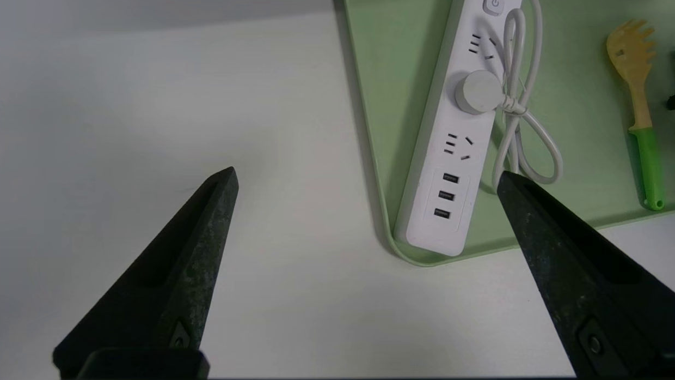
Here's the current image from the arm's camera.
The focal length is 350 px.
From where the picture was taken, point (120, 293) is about 0.072 m away.
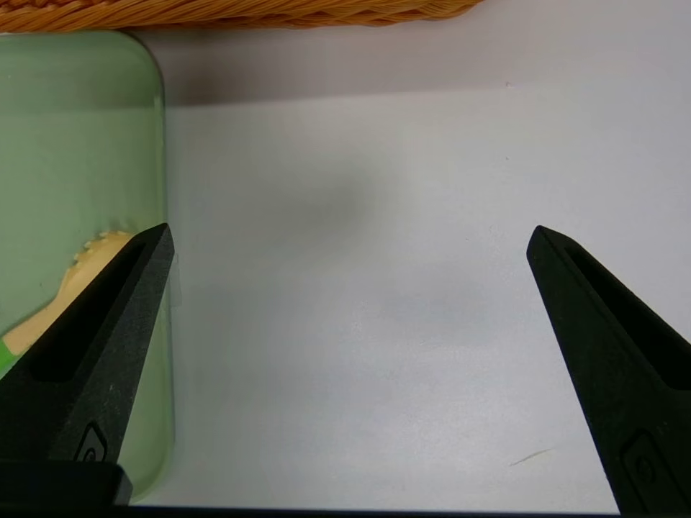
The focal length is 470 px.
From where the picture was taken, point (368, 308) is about 0.267 m away.
